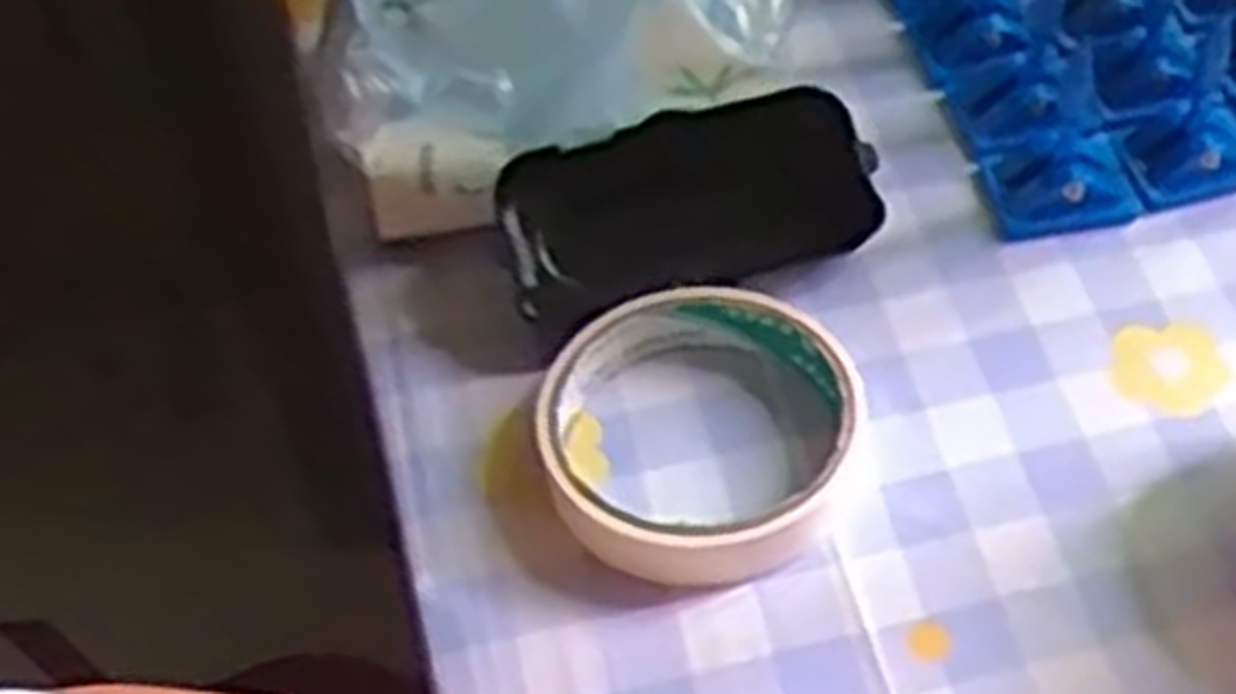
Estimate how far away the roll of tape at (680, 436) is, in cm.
46.1
